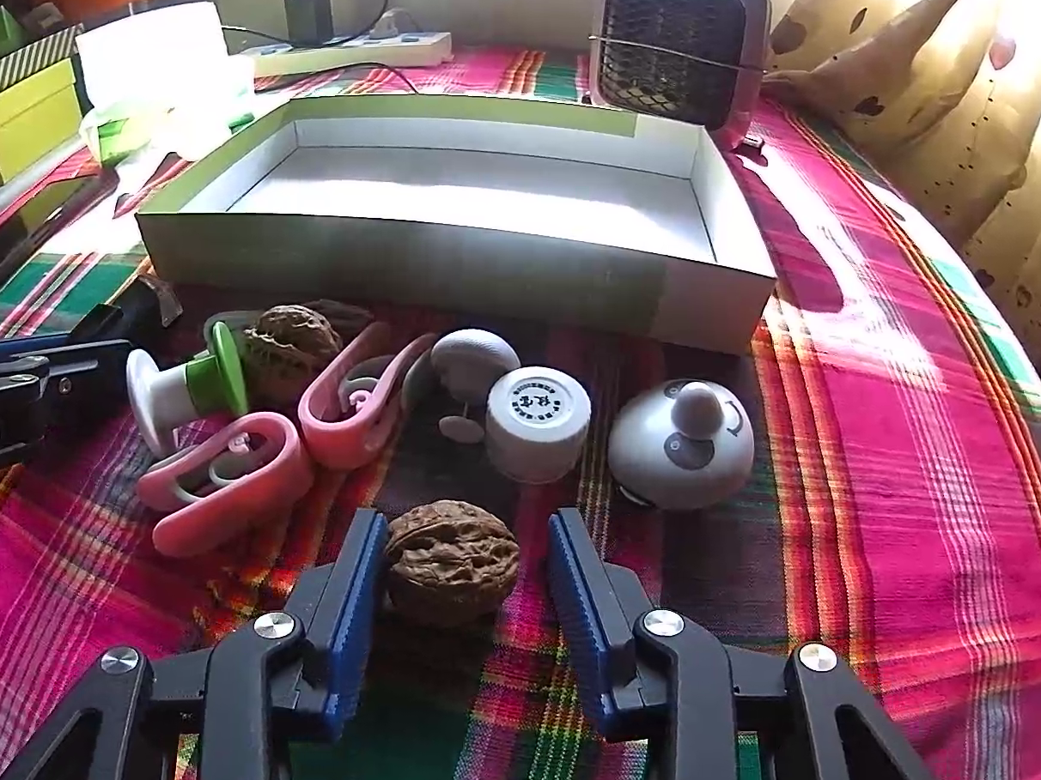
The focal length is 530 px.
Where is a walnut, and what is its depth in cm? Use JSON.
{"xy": [453, 553], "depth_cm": 10.5}
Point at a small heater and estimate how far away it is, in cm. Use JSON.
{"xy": [678, 45], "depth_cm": 25.7}
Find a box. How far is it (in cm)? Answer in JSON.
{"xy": [558, 212], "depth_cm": 23.0}
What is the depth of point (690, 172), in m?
0.255
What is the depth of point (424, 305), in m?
0.184
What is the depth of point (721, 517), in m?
0.129
